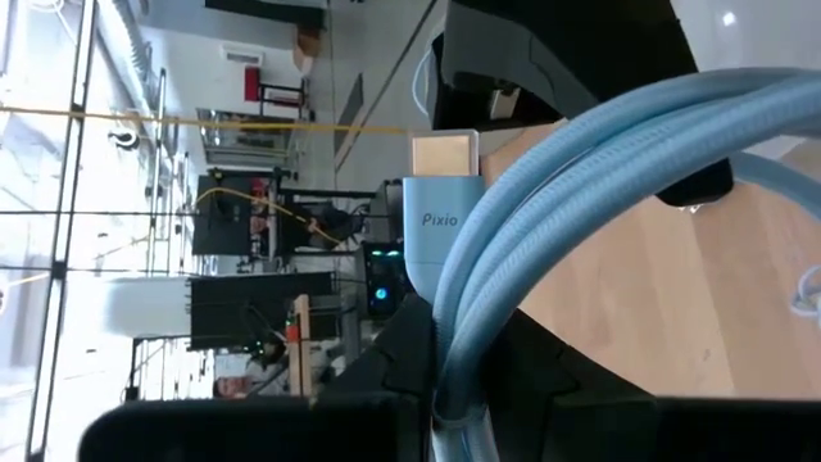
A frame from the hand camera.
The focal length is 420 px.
Input: From the camera's point of view, is the coil at (477, 320) or the connector at (440, 231) farther away?
Output: That would be the connector.
Input: What's the overall length of the gold plug at (441, 155)?
Output: Looks like 1.6 cm.
Input: What depth does the camera see the gold plug at (441, 155) at?
Output: Estimated at 10.0 cm.
